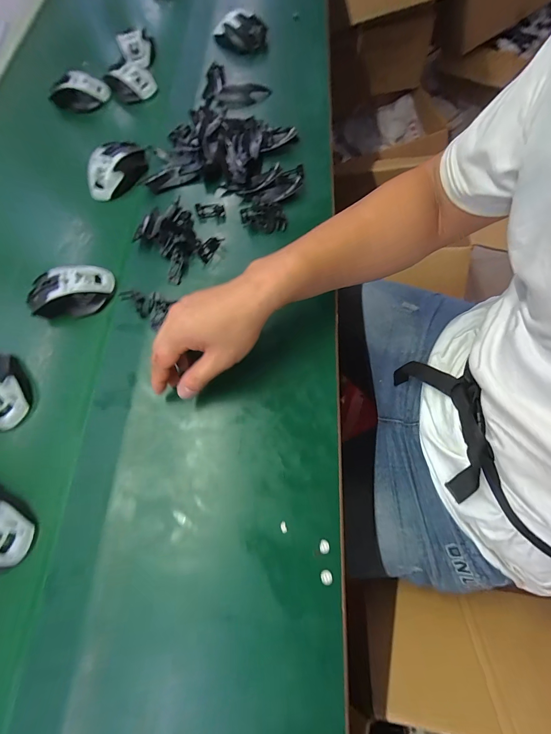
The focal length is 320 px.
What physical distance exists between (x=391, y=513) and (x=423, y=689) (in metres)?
0.196

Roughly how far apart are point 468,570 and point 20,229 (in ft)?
3.966

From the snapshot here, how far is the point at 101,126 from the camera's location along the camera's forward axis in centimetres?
62.2

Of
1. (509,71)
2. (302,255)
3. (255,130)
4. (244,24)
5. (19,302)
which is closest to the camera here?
(302,255)

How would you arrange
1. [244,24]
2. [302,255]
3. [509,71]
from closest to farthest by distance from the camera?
1. [302,255]
2. [244,24]
3. [509,71]

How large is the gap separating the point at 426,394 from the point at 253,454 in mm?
228

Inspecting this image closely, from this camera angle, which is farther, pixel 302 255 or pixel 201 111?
pixel 201 111

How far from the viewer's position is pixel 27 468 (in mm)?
364

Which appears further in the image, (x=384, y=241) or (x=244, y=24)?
(x=244, y=24)

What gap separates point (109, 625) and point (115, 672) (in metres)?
0.037

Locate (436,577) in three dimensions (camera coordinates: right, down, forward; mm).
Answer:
(213, 279, 420)

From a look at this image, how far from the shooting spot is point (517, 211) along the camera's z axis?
0.886 feet

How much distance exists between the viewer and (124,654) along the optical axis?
0.296 metres

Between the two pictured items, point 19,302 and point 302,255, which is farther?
point 19,302

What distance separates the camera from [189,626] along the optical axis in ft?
0.990

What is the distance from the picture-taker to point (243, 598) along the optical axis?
307mm

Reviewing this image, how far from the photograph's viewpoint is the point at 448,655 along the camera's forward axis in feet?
1.359

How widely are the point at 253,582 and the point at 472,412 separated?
277 mm

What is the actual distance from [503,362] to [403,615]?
0.392 metres

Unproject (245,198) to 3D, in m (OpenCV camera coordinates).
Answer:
(-0.045, -0.257, 0.485)

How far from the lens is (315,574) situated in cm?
31.2

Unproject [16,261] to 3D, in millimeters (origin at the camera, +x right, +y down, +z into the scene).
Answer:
(-744, -302, 913)

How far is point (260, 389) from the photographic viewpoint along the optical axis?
15.22 inches
